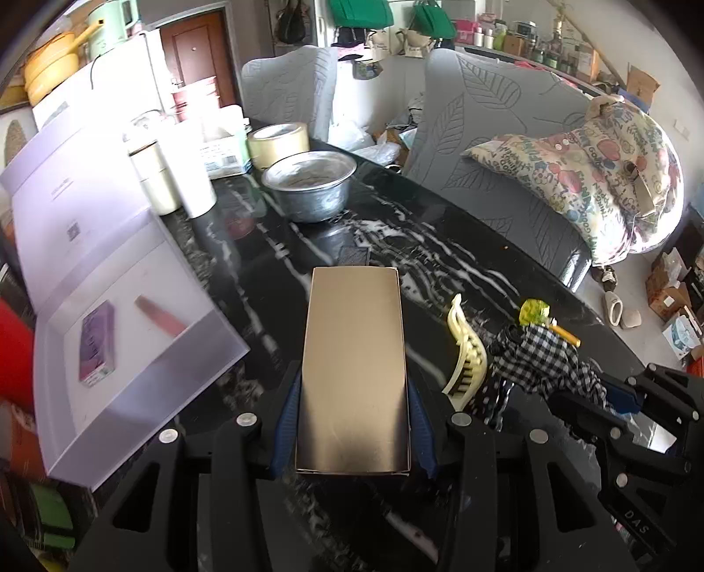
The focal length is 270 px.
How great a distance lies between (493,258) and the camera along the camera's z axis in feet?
0.811

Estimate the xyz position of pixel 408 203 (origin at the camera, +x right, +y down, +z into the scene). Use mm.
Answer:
(70, -115, 307)

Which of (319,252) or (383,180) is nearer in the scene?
(319,252)

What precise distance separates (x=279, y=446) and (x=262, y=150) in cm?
42.6

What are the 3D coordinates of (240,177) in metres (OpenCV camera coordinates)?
(-0.181, -0.197, 0.383)

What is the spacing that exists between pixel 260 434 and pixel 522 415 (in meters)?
0.178

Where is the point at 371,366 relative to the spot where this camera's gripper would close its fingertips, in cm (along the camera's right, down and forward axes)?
(0.9, -0.6, -2.0)

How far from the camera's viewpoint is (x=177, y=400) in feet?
0.524

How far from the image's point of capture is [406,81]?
164.1cm

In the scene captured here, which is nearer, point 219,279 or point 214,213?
point 219,279

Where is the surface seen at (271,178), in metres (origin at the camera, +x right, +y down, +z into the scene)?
(-0.087, -0.130, 0.266)

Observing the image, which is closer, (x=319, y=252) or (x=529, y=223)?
(x=319, y=252)

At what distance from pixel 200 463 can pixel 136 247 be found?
319 mm

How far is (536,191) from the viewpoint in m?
0.276

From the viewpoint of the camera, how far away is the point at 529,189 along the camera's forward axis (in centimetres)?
28.6

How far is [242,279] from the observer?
24.4cm

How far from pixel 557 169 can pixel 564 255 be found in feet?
0.467

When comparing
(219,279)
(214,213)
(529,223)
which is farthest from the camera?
(529,223)

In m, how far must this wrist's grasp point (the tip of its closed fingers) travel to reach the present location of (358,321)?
0.026

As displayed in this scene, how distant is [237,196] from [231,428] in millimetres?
351

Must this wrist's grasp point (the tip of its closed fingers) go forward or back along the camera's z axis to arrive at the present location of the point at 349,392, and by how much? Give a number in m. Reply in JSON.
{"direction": "back", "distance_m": 0.026}

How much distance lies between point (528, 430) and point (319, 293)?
173 mm

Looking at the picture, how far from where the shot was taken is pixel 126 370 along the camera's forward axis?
18.1 cm

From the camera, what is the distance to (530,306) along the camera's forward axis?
0.184 metres

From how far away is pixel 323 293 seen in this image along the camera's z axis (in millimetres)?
130

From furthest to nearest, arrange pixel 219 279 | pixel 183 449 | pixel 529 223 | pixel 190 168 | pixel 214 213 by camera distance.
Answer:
pixel 529 223 → pixel 214 213 → pixel 190 168 → pixel 219 279 → pixel 183 449

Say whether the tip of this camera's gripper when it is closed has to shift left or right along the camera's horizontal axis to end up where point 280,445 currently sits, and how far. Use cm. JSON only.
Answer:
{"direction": "left", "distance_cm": 2.2}
